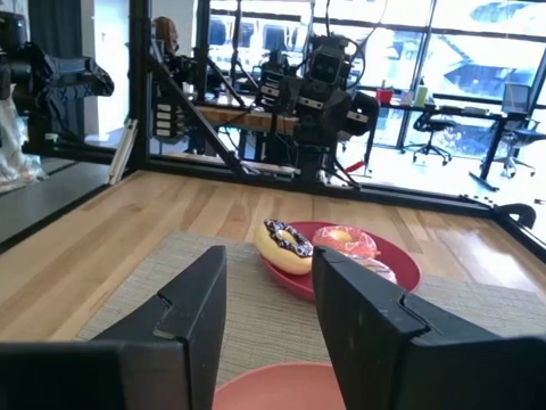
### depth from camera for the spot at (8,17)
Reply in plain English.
The camera is 66.1 cm from the spot at (8,17).

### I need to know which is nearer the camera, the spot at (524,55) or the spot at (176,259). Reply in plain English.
The spot at (176,259) is closest.

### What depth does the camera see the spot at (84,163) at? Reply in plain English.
Looks like 78.2 cm.

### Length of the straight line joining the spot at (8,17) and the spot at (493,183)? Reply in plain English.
My estimate is 388.1 cm.

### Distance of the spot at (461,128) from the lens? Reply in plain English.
Maybe 379.7 cm.

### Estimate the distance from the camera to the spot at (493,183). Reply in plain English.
359.1 cm.

